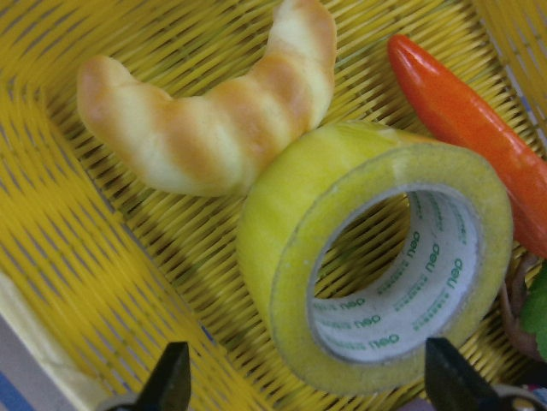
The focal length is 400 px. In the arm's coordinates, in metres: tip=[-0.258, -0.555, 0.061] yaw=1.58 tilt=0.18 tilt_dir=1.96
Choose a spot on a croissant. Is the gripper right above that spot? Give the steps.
Croissant: at (206, 128)
Where the gripper would land: (304, 349)
Error right in the image ≈ -0.036 m
Error up in the image ≈ 0.090 m
Image right, in the arm's axes = (cos(yaw), sin(yaw)) = (cos(1.58), sin(1.58)) = (-0.009, 1.000)
Image up, in the arm's axes = (-sin(yaw), cos(yaw)) = (-1.000, -0.009)
Move = error right * image right + error up * image up = -0.036 * (-0.009, 1.000) + 0.090 * (-1.000, -0.009) = (-0.090, -0.037) m
Target = tip + move = (-0.258, -0.555) + (-0.090, -0.037) = (-0.348, -0.592) m
Length of the move = sqrt((-0.090)^2 + (-0.037)^2) = 0.097 m
Lined up (within 0.02 m)? 0.097 >= 0.02, so no
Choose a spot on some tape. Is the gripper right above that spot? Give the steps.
Tape: at (376, 258)
Where the gripper would land: (304, 349)
Error right in the image ≈ 0.055 m
Error up in the image ≈ 0.025 m
Image right, in the arm's axes = (cos(yaw), sin(yaw)) = (cos(1.58), sin(1.58)) = (-0.009, 1.000)
Image up, in the arm's axes = (-sin(yaw), cos(yaw)) = (-1.000, -0.009)
Move = error right * image right + error up * image up = 0.055 * (-0.009, 1.000) + 0.025 * (-1.000, -0.009) = (-0.025, 0.055) m
Target = tip + move = (-0.258, -0.555) + (-0.025, 0.055) = (-0.283, -0.500) m
Length of the move = sqrt((-0.025)^2 + 0.055^2) = 0.060 m
Lined up (within 0.02 m)? 0.060 >= 0.02, so no
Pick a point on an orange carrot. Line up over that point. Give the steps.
Orange carrot: at (461, 112)
Where the gripper would land: (304, 349)
Error right in the image ≈ 0.091 m
Error up in the image ≈ 0.101 m
Image right, in the arm's axes = (cos(yaw), sin(yaw)) = (cos(1.58), sin(1.58)) = (-0.009, 1.000)
Image up, in the arm's axes = (-sin(yaw), cos(yaw)) = (-1.000, -0.009)
Move = error right * image right + error up * image up = 0.091 * (-0.009, 1.000) + 0.101 * (-1.000, -0.009) = (-0.102, 0.090) m
Target = tip + move = (-0.258, -0.555) + (-0.102, 0.090) = (-0.360, -0.465) m
Length of the move = sqrt((-0.102)^2 + 0.090^2) = 0.136 m
Lined up before the move (within 0.02 m)? 0.136 >= 0.02, so no
